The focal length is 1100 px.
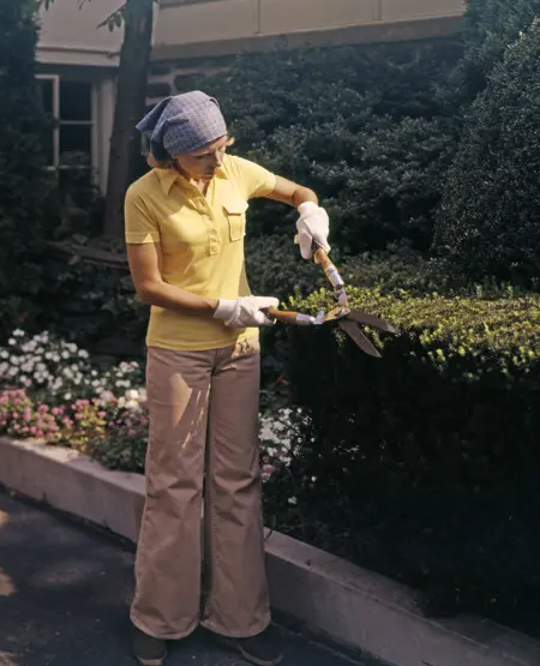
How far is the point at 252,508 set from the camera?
4.22m

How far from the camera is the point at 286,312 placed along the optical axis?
402 cm

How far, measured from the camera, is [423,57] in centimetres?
843

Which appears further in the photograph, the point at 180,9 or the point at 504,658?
the point at 180,9

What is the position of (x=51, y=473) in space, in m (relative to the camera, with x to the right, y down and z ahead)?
(-1.17, 0.75, 5.91)

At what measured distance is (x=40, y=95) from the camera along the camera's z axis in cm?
812

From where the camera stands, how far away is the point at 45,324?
8.17m

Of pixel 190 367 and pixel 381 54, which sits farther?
pixel 381 54

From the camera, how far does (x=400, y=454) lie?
3.96m

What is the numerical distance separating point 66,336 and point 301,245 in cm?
407

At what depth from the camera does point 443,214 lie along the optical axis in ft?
17.4

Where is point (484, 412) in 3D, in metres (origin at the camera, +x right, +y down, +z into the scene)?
(0.68, 0.25, 3.50)

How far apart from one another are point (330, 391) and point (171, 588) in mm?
960

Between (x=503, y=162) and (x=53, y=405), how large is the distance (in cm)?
315

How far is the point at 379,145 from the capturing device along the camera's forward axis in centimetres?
666

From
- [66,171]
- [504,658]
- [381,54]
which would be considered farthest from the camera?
[66,171]

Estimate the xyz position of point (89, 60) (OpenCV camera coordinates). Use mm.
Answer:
(-1894, -2857, 11513)

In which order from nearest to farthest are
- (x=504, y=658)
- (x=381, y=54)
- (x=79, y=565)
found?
(x=504, y=658) → (x=79, y=565) → (x=381, y=54)

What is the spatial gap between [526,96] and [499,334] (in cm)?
155

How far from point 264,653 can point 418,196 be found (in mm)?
3033

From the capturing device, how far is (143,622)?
4212 mm

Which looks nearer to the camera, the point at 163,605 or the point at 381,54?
the point at 163,605

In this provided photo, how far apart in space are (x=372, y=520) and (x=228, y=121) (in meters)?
4.07
